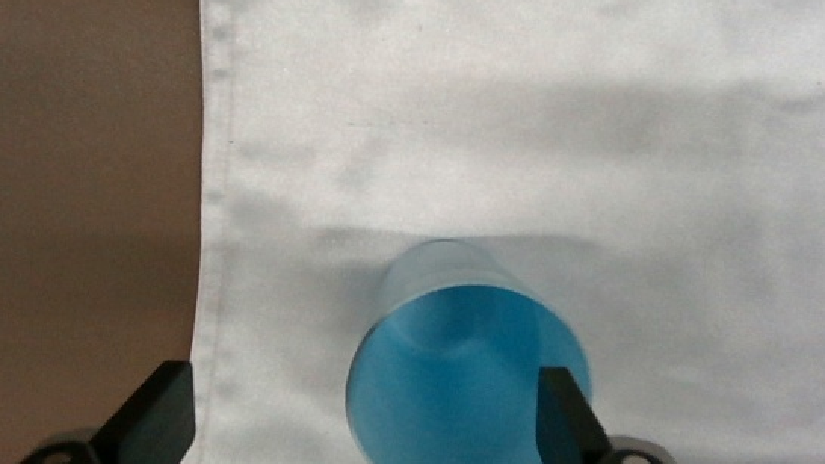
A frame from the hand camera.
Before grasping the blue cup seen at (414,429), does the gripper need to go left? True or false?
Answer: false
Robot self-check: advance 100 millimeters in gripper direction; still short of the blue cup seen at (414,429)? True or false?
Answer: false
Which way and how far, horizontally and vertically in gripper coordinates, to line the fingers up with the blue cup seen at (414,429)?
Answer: 14 millimeters to the right, 37 millimeters down
